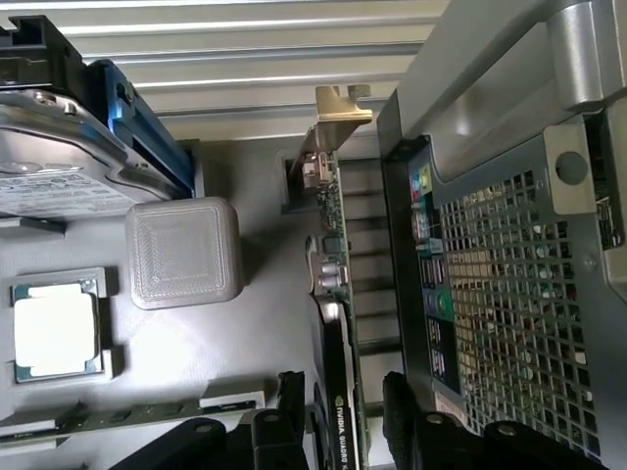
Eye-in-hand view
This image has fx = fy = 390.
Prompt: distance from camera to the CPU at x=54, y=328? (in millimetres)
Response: about 215 millimetres

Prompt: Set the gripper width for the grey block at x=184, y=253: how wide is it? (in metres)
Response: about 0.03 metres

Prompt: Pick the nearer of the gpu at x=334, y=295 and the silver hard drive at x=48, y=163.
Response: the silver hard drive

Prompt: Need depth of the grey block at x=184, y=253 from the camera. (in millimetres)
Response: about 102 millimetres

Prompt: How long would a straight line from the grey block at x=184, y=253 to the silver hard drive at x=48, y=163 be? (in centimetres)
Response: about 7 centimetres

